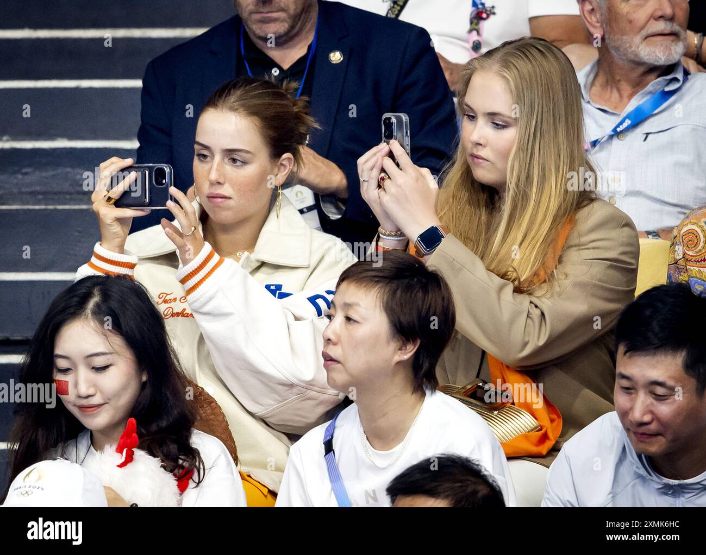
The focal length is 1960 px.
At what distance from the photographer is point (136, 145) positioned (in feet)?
23.1

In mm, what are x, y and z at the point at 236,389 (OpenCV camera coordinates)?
(-280, 269, 4723)

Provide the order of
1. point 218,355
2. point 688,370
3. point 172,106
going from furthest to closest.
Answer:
1. point 172,106
2. point 218,355
3. point 688,370

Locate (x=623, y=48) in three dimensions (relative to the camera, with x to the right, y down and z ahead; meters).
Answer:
(0.85, -0.72, 6.18)

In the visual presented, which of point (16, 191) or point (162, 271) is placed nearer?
point (162, 271)

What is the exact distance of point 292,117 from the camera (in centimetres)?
536

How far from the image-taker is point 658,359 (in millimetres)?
3873

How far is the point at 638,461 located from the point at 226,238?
1654mm

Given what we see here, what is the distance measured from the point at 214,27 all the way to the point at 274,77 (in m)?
0.45

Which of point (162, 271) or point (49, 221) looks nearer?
point (162, 271)

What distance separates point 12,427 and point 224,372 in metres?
0.53

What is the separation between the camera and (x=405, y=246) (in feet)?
16.5

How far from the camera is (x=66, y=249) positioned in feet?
21.6

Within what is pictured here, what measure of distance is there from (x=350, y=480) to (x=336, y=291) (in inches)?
16.3

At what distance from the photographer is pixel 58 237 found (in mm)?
6637

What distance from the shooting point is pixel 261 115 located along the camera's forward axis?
17.1 feet

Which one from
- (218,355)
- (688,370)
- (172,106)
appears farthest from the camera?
(172,106)

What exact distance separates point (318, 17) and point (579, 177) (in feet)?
5.61

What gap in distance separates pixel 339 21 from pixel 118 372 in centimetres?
231

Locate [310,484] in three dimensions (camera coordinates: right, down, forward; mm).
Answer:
(-89, 435, 4121)

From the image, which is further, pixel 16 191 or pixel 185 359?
pixel 16 191

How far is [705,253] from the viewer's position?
15.3 ft

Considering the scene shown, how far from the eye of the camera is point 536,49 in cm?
488
